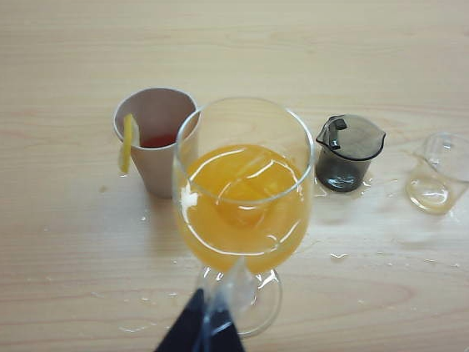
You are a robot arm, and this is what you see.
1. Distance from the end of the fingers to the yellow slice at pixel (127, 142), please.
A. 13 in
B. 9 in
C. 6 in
B.
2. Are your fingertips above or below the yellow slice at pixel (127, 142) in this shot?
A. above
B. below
B.
